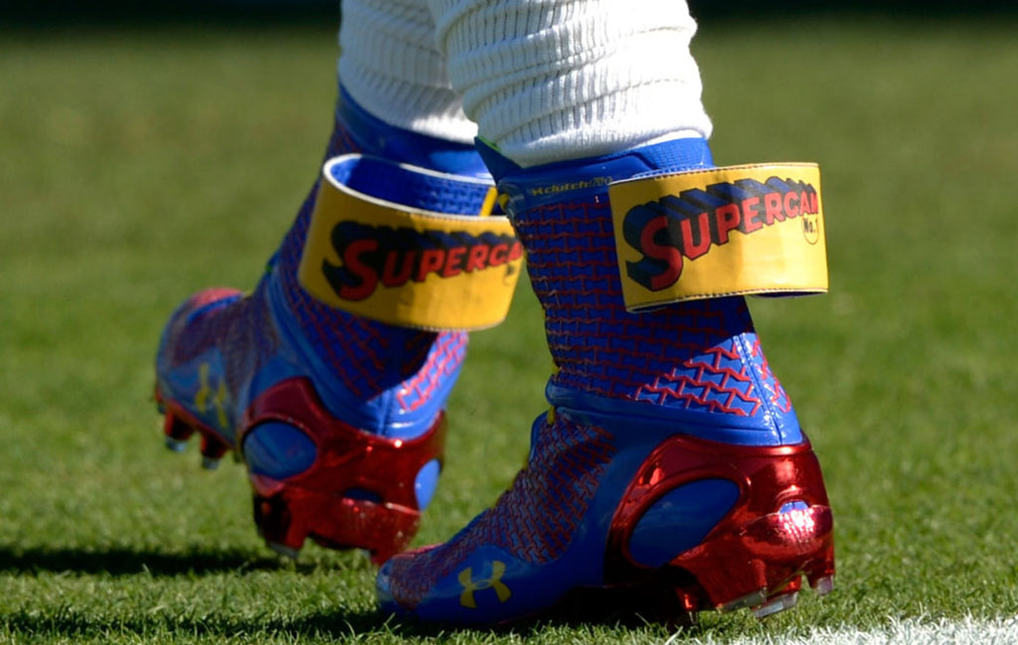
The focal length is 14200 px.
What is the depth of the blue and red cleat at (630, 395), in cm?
833.3
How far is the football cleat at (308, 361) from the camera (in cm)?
861.6
